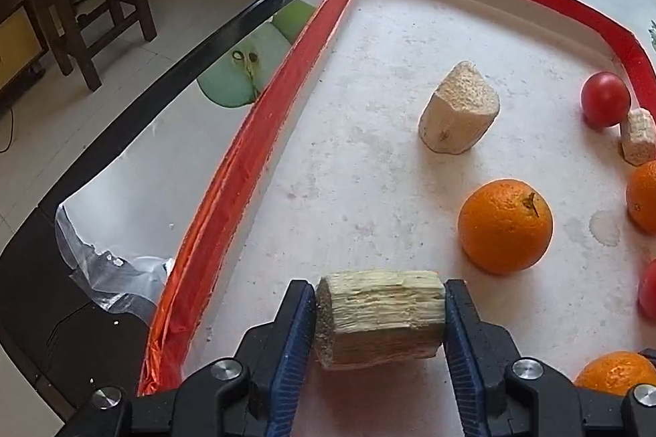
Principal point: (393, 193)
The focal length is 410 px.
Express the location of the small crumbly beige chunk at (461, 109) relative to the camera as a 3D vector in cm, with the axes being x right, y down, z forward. (3.4, -3.0, 15.8)
